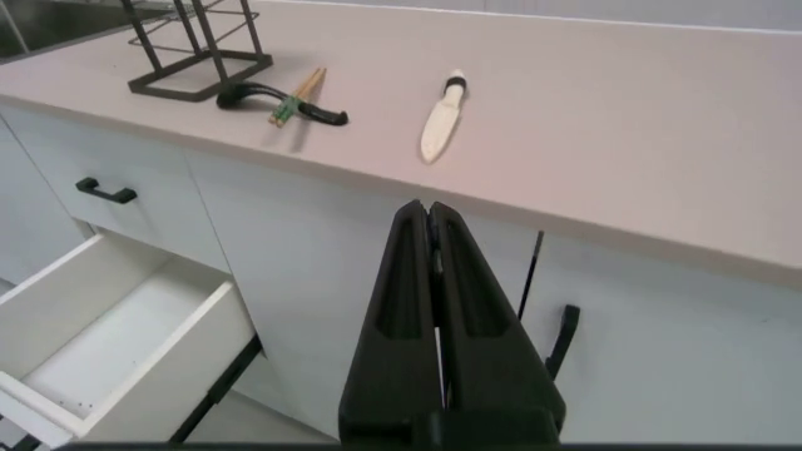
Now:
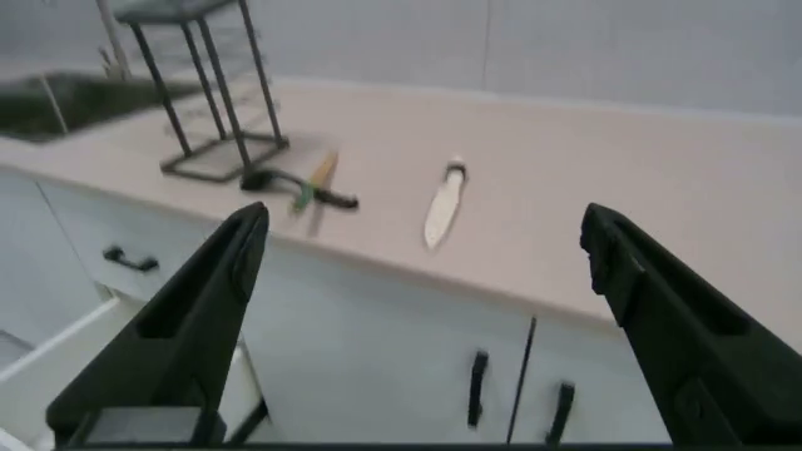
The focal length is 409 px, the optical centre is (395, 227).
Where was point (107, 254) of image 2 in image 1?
[81, 186]
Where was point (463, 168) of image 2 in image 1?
[463, 82]
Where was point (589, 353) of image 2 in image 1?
[600, 272]
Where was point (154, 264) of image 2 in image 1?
[133, 196]
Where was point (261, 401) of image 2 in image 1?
[254, 337]
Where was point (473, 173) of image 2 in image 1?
[473, 87]
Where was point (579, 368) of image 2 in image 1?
[588, 289]
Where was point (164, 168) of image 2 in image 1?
[134, 87]
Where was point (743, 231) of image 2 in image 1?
[772, 144]
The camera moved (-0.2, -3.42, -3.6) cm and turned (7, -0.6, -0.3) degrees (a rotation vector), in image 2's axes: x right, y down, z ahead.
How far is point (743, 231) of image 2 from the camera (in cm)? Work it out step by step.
In image 1: (772, 144)
Lens distortion: too large to triangulate
Depth by eye: about 41.7 cm
